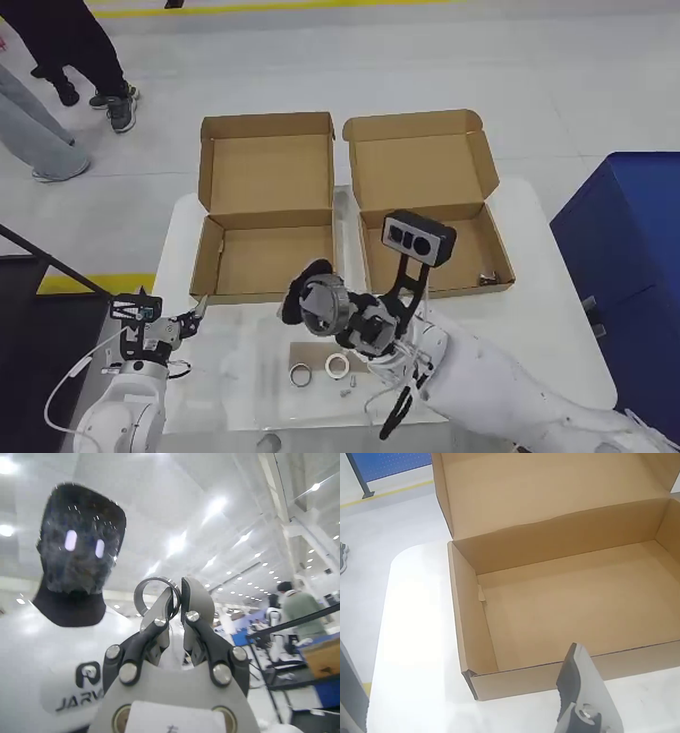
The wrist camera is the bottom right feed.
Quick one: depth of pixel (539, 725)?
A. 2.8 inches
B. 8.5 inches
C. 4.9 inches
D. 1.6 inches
B
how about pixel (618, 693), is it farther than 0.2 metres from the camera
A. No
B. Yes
B
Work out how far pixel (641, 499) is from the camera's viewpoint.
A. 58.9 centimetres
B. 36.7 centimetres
B
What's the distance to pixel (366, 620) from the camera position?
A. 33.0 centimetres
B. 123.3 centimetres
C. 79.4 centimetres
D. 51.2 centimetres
B
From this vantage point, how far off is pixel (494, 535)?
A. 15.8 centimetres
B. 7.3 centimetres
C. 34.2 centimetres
C
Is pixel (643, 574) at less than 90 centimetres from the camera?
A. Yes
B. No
A
